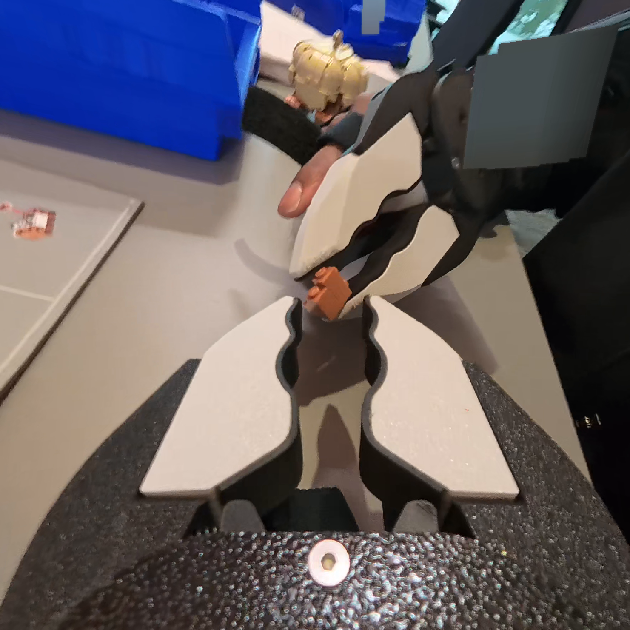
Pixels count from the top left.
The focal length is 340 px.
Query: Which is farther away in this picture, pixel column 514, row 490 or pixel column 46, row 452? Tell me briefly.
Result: Pixel column 46, row 452, by depth.
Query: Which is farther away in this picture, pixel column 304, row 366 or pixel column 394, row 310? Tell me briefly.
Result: Pixel column 304, row 366, by depth.
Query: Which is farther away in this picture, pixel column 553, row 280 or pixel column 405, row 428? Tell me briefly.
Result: Pixel column 553, row 280, by depth.
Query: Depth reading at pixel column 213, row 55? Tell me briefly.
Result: That's 0.231 m.
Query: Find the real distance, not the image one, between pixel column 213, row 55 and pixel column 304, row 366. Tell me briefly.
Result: ~0.207 m
